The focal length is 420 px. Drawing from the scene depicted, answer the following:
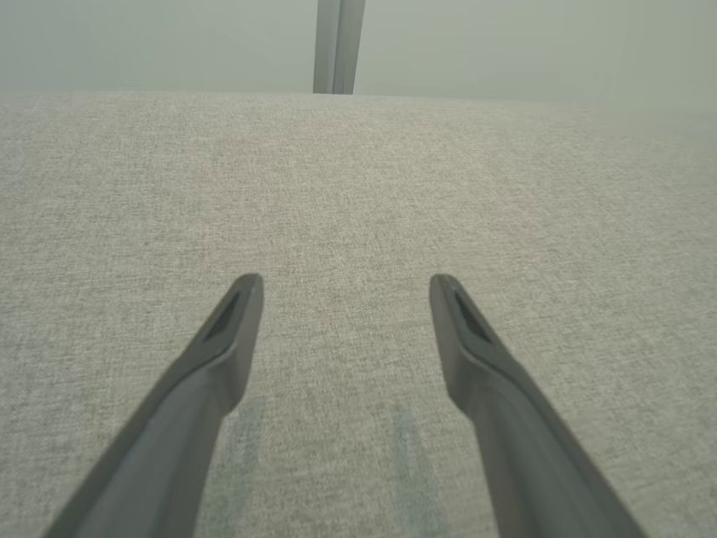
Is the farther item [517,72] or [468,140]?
[517,72]

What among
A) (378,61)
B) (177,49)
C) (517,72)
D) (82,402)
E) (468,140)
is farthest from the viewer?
(517,72)

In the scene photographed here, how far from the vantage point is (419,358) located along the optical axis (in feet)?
0.493

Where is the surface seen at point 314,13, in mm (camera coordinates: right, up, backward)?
(-62, 366, -577)

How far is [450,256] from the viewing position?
0.632ft

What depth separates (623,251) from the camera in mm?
215

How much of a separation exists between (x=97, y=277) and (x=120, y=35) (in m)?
0.535

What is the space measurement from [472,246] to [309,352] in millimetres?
98

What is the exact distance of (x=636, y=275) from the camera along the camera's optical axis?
0.202 m

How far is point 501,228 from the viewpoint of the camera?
0.214 metres

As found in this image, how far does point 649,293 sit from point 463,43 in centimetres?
60.9

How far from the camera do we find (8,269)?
0.495 ft

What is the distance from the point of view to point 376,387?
0.460 ft

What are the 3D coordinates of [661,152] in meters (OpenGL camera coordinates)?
(0.235, 0.091, -0.327)

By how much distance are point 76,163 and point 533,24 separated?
0.726m

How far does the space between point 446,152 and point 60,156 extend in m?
0.227

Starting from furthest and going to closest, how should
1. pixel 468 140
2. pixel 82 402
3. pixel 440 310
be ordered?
pixel 468 140 → pixel 82 402 → pixel 440 310

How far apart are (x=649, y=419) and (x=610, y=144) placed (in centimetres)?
24.7

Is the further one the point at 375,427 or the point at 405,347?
the point at 405,347

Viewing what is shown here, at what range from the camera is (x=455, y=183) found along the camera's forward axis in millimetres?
240

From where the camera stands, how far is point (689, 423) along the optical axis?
14.9 centimetres

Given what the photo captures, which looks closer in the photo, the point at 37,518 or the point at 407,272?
the point at 37,518

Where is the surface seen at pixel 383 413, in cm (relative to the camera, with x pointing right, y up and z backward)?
(0.8, -4.6, -13.4)
